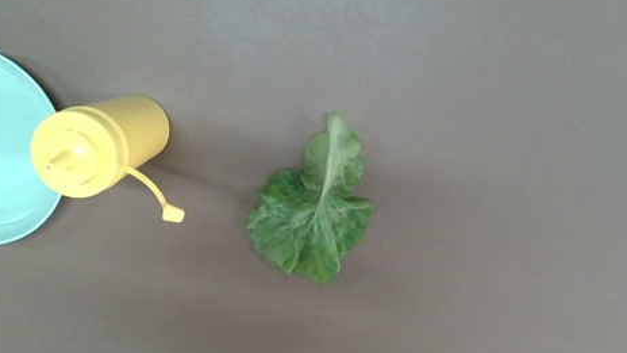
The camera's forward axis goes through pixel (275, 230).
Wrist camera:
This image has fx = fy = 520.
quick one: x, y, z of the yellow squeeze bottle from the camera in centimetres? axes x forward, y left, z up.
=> 35.8, 12.3, 5.8
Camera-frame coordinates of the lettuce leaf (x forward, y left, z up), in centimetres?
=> 52.0, -3.8, 2.2
